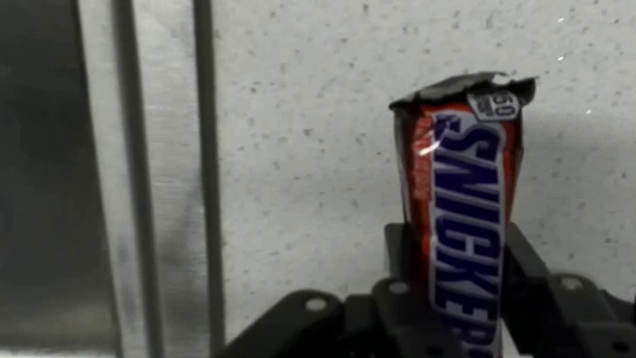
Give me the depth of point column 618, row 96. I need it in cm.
around 22.6 centimeters
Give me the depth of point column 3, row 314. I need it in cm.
around 27.6 centimeters
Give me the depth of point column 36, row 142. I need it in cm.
around 24.5 centimeters
